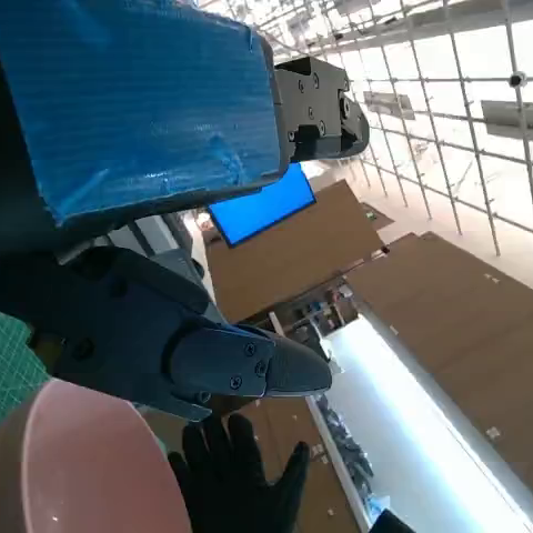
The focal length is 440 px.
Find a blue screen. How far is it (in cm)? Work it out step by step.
Position in the image: (264, 204)
Endpoints: (219, 227), (308, 182)
Apparent span = sqrt((308 - 219)**2 + (227 - 182)**2) = 100 px
Real span ~ 34.5 cm
Distance = focal length * real span / apparent span = 440 * 34.5 / 100 = 151.8 cm
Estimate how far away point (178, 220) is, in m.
1.41
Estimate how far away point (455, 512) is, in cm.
219.1
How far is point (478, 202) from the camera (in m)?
3.90
